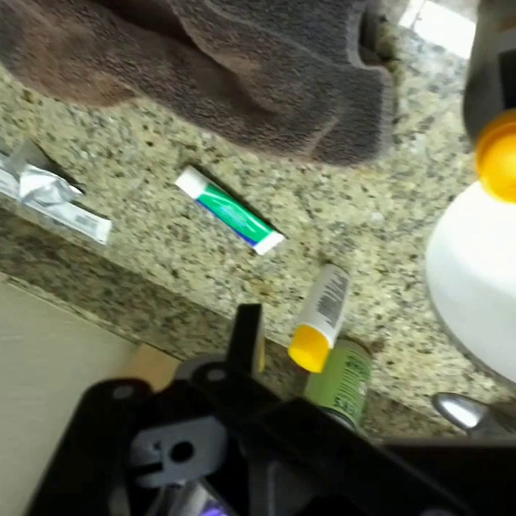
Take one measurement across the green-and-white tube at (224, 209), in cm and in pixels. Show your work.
Actual size ≈ 11.5 cm
Opposite edges: (180, 175), (273, 246)
Apparent size = √((273 − 180)² + (246 − 175)²) = 117 px
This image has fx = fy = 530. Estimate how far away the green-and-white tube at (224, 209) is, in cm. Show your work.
Depth = focal length × actual size ÷ apparent size = 530 × 11.5 ÷ 117 = 52.1 cm
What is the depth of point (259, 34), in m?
0.373
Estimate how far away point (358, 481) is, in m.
0.077
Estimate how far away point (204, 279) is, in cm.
61.3
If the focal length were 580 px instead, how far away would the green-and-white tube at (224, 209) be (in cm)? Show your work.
Depth = focal length × actual size ÷ apparent size = 580 × 11.5 ÷ 117 = 57.0 cm
